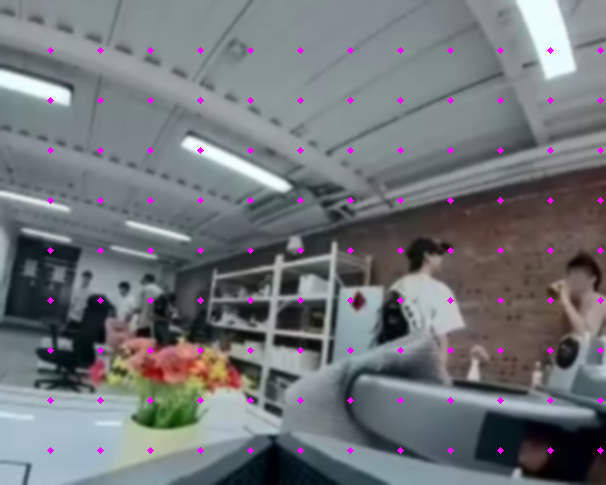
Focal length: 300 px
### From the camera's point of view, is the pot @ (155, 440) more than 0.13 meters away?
yes

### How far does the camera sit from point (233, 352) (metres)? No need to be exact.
about 4.4 meters

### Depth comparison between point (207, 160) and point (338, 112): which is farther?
point (207, 160)

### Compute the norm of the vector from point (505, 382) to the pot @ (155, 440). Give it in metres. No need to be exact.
about 2.9 meters

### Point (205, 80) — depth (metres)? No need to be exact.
about 2.4 meters

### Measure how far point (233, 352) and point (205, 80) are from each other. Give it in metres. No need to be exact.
about 3.7 meters

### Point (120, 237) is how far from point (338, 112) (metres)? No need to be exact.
about 4.9 meters

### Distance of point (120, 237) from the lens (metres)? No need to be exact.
about 5.4 meters

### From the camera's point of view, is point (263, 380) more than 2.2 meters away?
yes

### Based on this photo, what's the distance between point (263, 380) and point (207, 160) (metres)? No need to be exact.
about 2.9 meters

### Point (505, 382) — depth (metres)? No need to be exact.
about 2.2 meters

